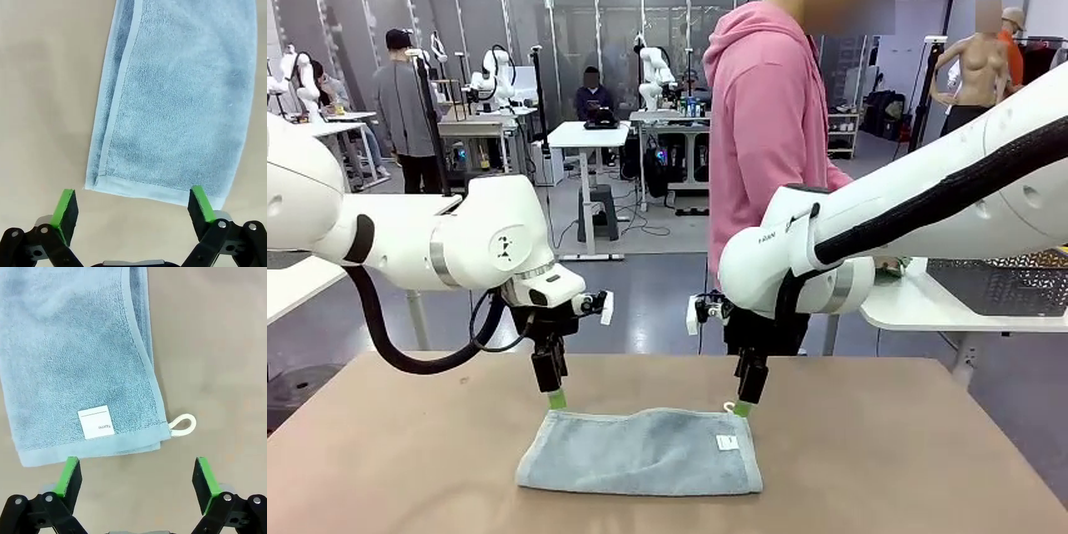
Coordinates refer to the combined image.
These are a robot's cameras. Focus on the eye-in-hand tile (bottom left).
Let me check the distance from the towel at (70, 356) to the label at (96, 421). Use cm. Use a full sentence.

Between the towel at (70, 356) and the label at (96, 421), the distance is 7.3 centimeters.

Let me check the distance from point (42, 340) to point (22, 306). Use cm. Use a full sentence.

Between point (42, 340) and point (22, 306), the distance is 5.1 centimeters.

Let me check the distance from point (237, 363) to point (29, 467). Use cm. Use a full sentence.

Between point (237, 363) and point (29, 467), the distance is 27.6 centimeters.

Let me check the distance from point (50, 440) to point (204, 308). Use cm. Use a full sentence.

Between point (50, 440) and point (204, 308), the distance is 22.4 centimeters.

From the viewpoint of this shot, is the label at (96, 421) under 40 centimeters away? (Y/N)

Y

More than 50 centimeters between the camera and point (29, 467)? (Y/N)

N

